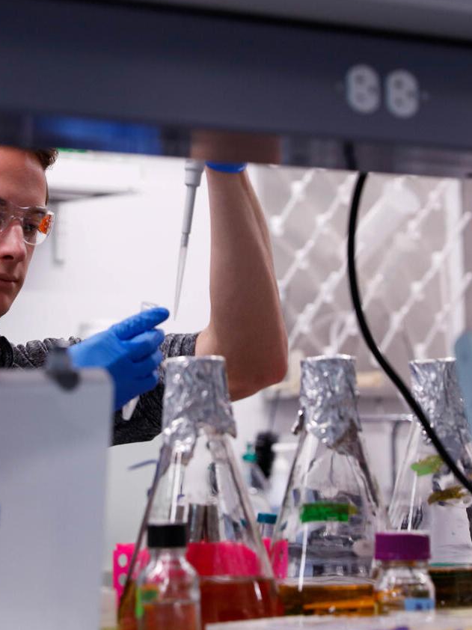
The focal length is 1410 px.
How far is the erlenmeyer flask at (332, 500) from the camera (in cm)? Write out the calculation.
Edges: (342, 355), (318, 614)
True size ≈ 26.4 cm
Size in pixels = √((342 − 318)² + (614 − 355)²) = 260 px
Distance from the camera = focal length × true size / size in pixels = 1410 × 26.4 / 260 = 143.2 cm
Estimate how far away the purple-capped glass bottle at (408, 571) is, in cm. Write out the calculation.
Edges: (404, 530), (404, 611)
True size ≈ 7.6 cm
Size in pixels = 611 − 530 = 81 px
Distance from the camera = focal length × true size / size in pixels = 1410 × 7.6 / 81 = 132.3 cm
